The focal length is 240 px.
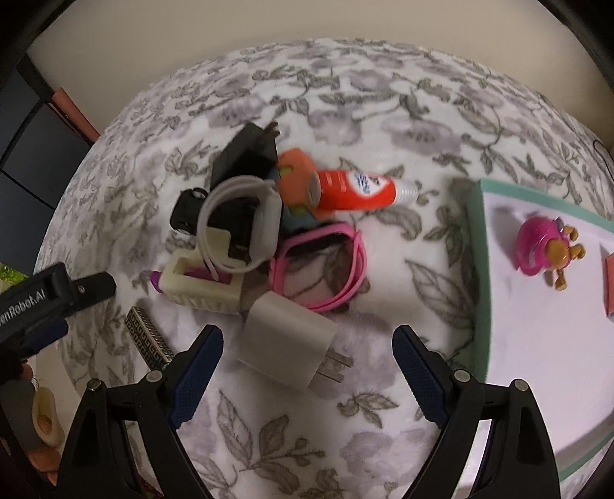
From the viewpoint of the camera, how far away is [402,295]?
0.135m

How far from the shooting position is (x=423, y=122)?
0.574 feet

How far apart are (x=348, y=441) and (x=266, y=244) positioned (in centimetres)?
12.8

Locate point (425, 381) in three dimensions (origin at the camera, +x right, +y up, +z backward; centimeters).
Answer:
(4.5, -4.5, -7.3)

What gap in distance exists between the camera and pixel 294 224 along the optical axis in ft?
0.474

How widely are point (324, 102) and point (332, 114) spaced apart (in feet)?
0.084

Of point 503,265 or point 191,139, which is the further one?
point 191,139

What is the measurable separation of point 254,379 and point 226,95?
34.9 cm

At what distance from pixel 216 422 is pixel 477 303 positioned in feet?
0.623

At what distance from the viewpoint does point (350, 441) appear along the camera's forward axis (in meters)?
0.111

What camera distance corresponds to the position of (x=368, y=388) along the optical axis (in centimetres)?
12.1

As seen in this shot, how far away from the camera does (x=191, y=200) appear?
151 mm

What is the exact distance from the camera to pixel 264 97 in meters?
0.230

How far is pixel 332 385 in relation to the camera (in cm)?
12.5

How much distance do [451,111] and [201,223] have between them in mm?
256

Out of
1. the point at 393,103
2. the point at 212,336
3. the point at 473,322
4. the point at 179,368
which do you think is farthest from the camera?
the point at 393,103

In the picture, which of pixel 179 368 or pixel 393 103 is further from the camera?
pixel 393 103

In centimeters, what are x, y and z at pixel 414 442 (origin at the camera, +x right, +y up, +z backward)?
(6.6, -11.0, -10.2)

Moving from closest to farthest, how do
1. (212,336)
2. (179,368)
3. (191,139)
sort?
1. (179,368)
2. (212,336)
3. (191,139)

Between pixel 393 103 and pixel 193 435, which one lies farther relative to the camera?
pixel 393 103

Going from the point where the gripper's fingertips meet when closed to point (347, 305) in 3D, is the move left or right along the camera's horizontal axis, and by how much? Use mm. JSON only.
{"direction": "right", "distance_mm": 24}

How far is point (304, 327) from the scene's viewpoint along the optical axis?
0.349 feet

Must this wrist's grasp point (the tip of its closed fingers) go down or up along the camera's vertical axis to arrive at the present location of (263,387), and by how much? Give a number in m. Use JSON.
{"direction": "down", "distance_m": 0.042}

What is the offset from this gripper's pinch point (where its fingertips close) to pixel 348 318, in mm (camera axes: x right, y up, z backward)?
(25, 4, -8)

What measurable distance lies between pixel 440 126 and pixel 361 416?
9.80 inches

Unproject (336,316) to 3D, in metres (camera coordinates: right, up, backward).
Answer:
(0.018, -0.032, -0.139)

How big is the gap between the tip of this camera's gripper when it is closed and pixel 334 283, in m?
0.034
